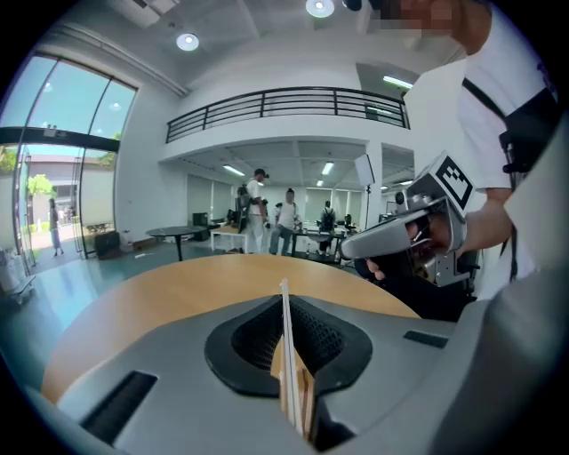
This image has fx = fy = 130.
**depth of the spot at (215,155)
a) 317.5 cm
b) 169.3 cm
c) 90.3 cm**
a

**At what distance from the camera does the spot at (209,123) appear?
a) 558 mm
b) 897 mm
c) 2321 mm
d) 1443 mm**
c

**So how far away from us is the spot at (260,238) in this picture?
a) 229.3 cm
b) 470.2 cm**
a

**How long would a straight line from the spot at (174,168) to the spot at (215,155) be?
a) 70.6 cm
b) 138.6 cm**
b

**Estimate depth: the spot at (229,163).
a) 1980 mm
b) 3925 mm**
b

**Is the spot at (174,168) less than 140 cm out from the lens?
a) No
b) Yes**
a

